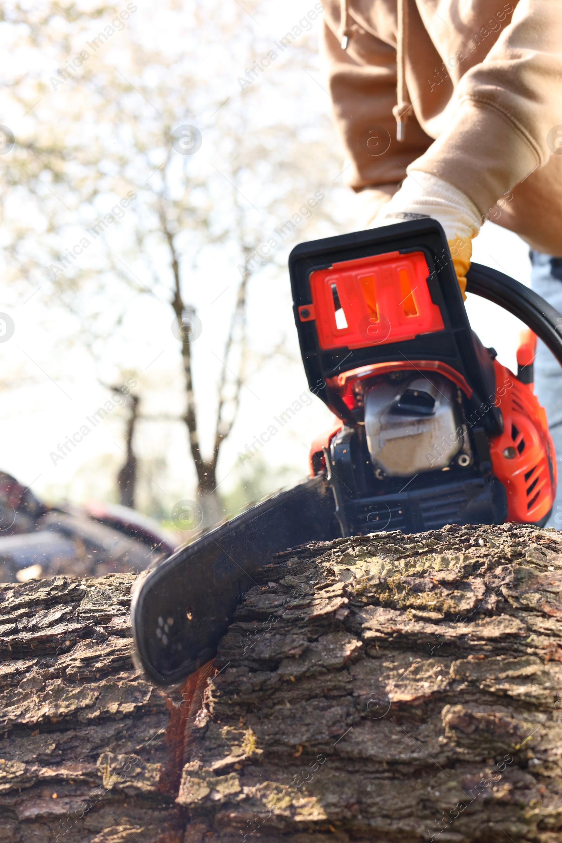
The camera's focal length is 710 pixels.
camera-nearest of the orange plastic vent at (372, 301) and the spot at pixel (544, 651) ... The spot at pixel (544, 651).
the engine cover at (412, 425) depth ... 64 centimetres.
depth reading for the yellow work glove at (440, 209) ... 66 centimetres.
